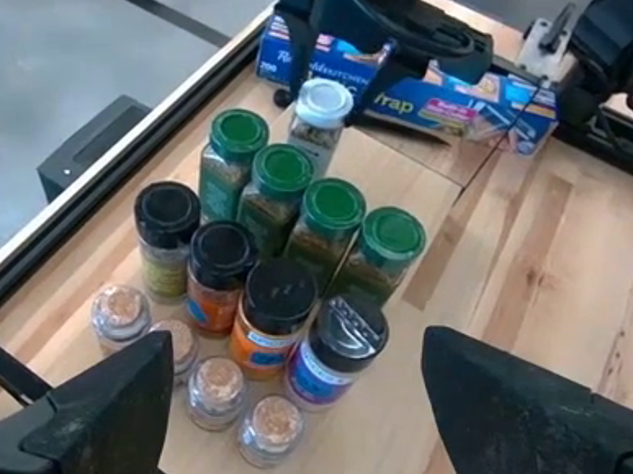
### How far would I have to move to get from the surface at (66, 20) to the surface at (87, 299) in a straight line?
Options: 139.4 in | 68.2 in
68.2 in

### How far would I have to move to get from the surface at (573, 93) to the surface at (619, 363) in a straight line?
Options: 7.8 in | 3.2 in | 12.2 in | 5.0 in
12.2 in

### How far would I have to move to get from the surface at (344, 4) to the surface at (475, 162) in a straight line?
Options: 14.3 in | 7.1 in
14.3 in

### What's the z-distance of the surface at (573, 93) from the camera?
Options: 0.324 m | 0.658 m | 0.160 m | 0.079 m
0.658 m

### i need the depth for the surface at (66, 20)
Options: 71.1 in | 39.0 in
71.1 in

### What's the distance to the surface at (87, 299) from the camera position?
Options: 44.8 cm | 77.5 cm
44.8 cm

